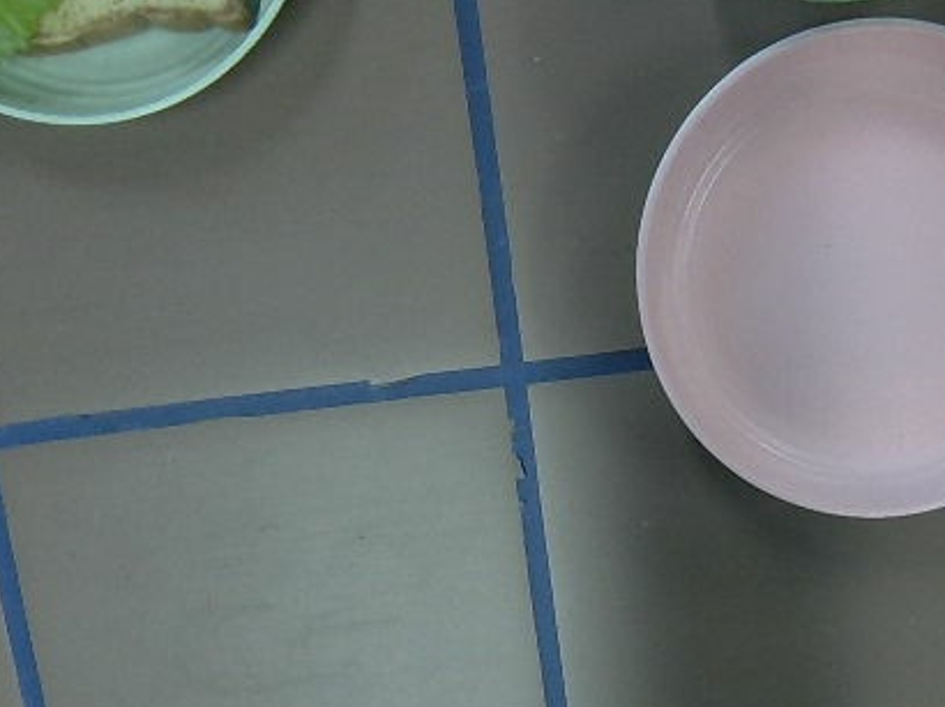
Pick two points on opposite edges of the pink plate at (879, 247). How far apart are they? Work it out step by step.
Real size ≈ 20.3 cm
Edge pixels: (878, 21), (878, 514)
Size in the image = 514 − 21 = 493 px
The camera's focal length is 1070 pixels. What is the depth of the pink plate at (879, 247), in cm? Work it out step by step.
Depth = focal length × real size / size in the image = 1070 × 20.3 / 493 = 44.1 cm
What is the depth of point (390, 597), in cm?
49.1
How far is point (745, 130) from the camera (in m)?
0.448
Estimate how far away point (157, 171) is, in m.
0.458
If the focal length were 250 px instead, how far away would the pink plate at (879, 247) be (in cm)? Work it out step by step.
Depth = focal length × real size / size in the image = 250 × 20.3 / 493 = 10.3 cm
